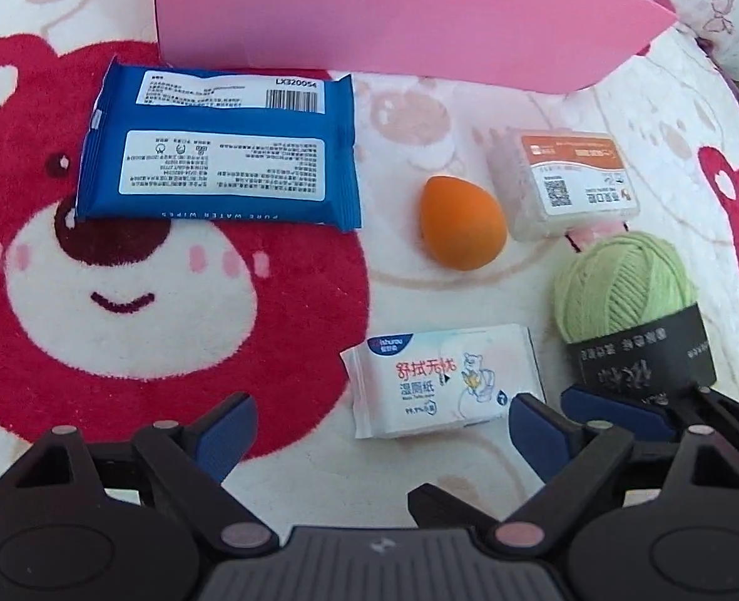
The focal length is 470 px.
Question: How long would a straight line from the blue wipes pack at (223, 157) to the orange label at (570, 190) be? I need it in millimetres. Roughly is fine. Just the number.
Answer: 180

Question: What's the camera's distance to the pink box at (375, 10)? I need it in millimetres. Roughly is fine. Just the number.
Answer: 191

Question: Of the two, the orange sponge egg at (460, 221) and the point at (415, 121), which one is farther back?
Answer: point at (415, 121)

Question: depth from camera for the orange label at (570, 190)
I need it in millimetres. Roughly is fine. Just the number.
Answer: 235

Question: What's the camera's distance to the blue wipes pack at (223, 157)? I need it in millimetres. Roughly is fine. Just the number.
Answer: 186

